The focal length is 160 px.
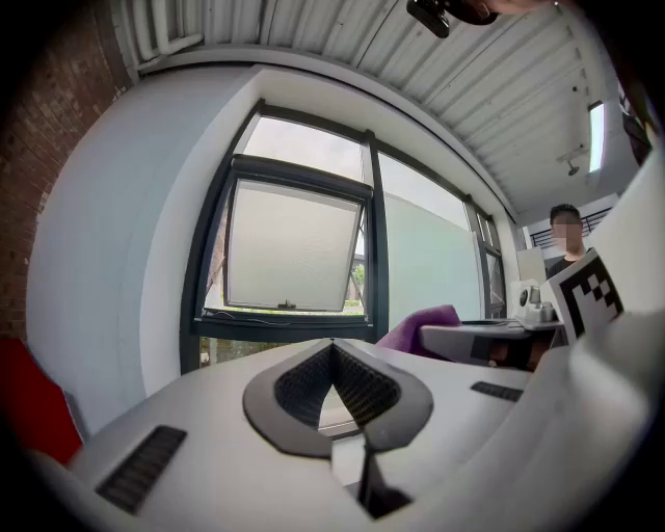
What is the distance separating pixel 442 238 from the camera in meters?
1.253

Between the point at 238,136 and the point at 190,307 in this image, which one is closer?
the point at 190,307

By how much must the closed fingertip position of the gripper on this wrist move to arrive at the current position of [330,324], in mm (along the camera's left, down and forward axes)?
(10, 218, 564)

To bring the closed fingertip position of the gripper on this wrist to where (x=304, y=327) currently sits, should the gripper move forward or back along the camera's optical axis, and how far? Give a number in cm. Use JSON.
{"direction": "forward", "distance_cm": 52.3}

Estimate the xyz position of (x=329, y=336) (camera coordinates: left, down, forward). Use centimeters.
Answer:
(0.7, 32.9, 67.7)

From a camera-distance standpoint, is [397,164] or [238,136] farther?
[397,164]

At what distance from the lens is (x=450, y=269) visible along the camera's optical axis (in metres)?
1.238

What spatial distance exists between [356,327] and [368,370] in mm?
716

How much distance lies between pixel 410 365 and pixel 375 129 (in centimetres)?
158.6

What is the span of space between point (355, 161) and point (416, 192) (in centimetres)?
63.5

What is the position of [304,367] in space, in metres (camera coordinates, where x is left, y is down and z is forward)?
(0.014, 0.057, 0.076)

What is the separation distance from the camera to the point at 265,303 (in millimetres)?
906

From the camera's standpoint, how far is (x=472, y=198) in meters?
1.631

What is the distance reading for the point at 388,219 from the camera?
3.350 feet

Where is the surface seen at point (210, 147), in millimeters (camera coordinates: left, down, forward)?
(487, -473, 450)

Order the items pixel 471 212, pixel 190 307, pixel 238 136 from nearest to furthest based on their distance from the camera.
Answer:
pixel 190 307
pixel 238 136
pixel 471 212

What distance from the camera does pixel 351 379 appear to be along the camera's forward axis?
3.18 inches

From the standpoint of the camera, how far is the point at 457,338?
0.344ft

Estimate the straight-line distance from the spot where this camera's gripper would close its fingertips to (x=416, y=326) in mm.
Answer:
86

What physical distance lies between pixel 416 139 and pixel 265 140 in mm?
1265

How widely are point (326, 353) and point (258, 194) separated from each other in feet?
3.056

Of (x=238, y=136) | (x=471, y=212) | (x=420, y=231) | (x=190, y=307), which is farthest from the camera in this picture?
(x=471, y=212)

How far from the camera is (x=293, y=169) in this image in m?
0.732

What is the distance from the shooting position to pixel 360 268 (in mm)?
1020

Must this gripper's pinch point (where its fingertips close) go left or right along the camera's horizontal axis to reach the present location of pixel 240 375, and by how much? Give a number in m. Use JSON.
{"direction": "left", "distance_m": 0.052}

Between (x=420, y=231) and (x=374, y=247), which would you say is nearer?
(x=374, y=247)

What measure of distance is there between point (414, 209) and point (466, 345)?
4.284 ft
